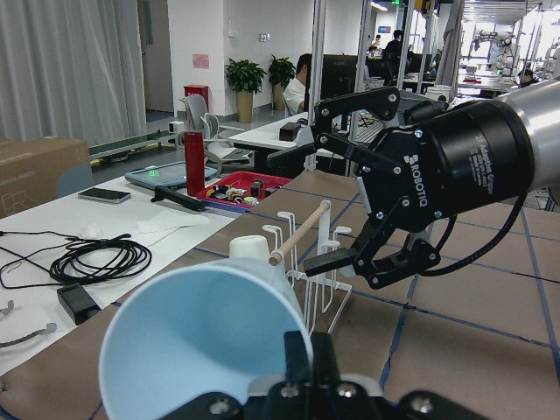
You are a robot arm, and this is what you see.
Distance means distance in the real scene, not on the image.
What is the direct line distance between the spot at <54, 385> and the spot at <472, 200>?
569mm
The spot at <422, 335> closer than 400mm to the lens? (Y/N)
N
Which one's further back, the spot at <472, 200> or the spot at <262, 180>?
the spot at <262, 180>
Depth-wise, which is further back, the spot at <396, 266> or the spot at <218, 388>?
the spot at <396, 266>
Which one's further back, the spot at <54, 385> or the spot at <414, 181>?
the spot at <54, 385>
how far is it the spot at <414, 181> to the spot at <262, 180>
1241mm
Could you tell me how far apart the spot at <422, 335> and the spot at <218, 388> really are?
568mm
